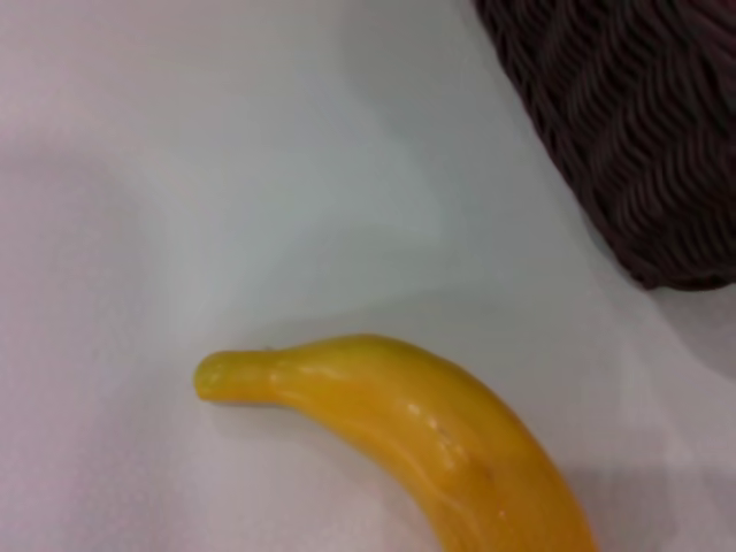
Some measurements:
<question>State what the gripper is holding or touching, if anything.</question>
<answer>No gripper is visible in the photo, and nothing appears to be held or touched.</answer>
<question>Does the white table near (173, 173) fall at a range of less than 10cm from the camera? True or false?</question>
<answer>False.</answer>
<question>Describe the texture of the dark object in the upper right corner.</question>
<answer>It has a woven, wicker-like texture with rows of ridged strands.</answer>
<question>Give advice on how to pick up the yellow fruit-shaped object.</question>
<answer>Grip it gently across its curved body, since its surface looks smooth and shiny and could slip.</answer>
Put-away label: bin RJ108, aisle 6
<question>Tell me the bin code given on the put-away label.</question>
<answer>The bin code is RJ108.</answer>
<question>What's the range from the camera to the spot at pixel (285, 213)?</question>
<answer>25.1cm.</answer>
